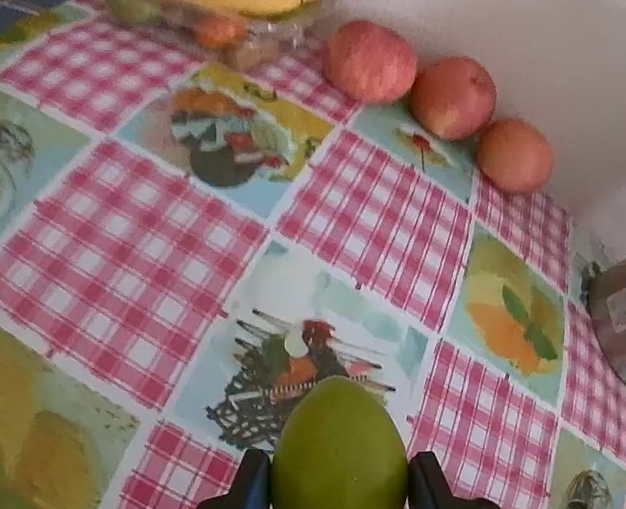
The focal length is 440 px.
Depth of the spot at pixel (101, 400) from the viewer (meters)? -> 0.18
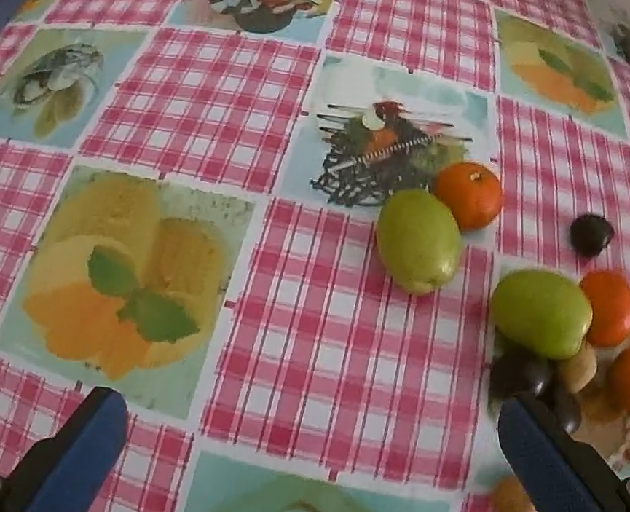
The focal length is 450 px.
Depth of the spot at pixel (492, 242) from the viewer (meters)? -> 0.23
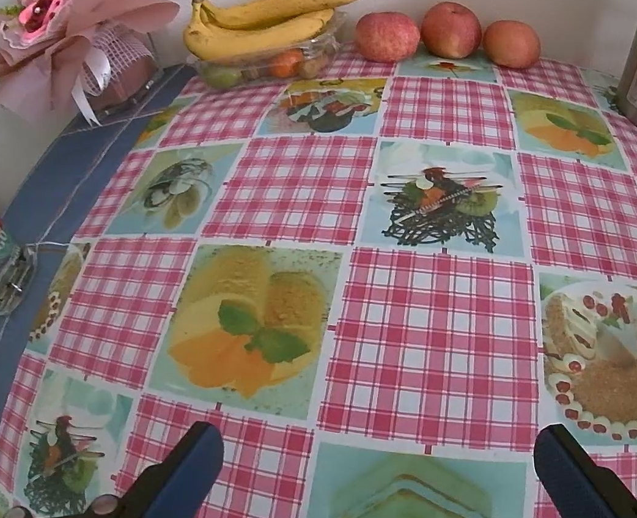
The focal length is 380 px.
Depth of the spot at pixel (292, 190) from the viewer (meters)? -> 0.30
